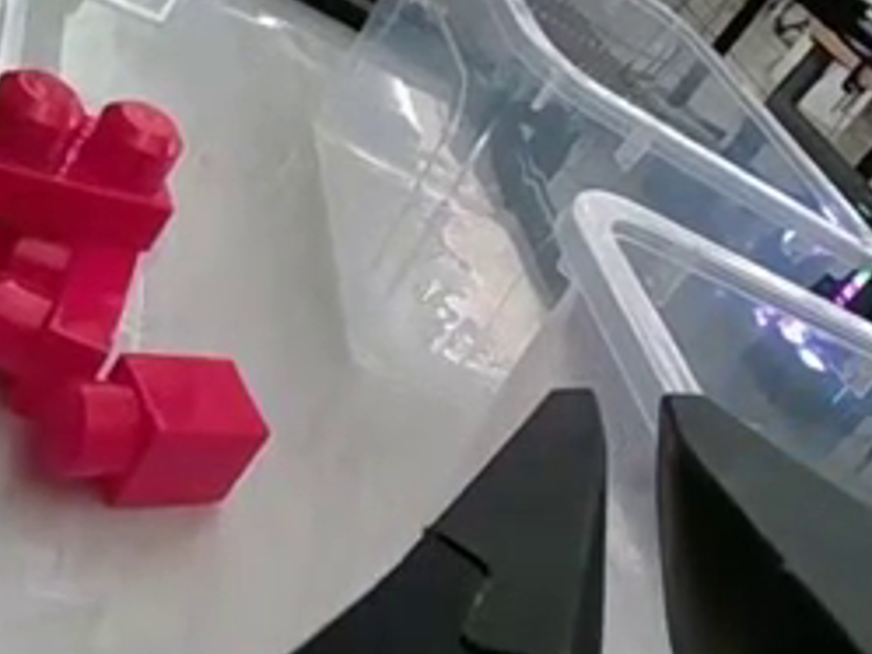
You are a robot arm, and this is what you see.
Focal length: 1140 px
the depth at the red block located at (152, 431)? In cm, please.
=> Estimated at 30.7 cm.
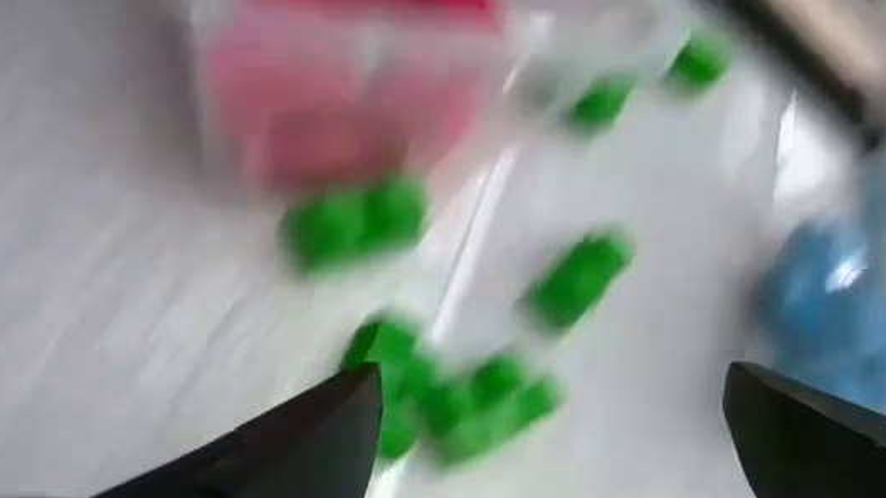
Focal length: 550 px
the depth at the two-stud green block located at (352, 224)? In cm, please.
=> Estimated at 24.6 cm.
